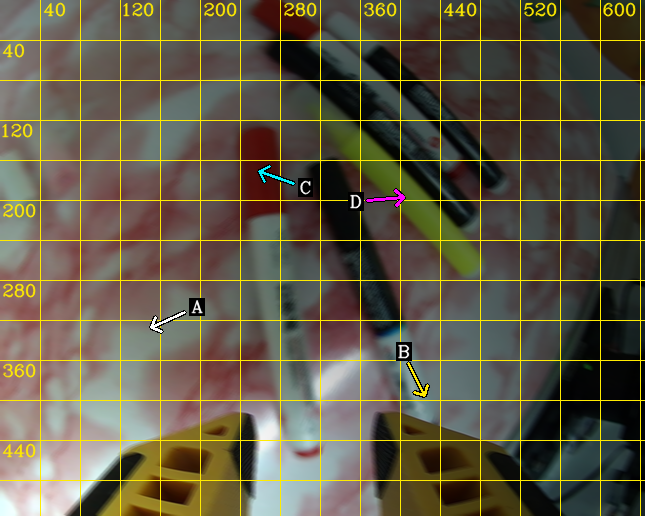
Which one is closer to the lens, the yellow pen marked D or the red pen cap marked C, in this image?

the red pen cap

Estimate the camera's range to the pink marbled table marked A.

about 12.8 cm

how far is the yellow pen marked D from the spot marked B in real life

about 9.6 cm

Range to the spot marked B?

about 14.9 cm

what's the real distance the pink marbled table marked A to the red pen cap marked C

about 7.8 cm

